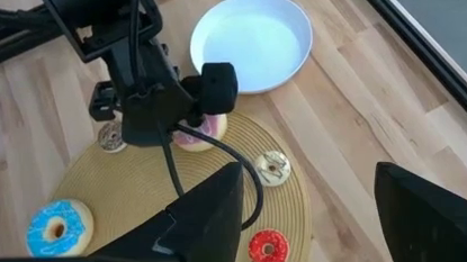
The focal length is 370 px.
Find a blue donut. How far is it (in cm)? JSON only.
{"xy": [44, 246], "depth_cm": 45.4}
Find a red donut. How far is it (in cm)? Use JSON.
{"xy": [267, 245], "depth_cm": 44.8}
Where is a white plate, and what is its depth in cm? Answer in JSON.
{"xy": [252, 32], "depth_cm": 61.4}
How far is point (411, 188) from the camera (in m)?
0.086
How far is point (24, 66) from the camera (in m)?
0.630
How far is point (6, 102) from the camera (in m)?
0.598
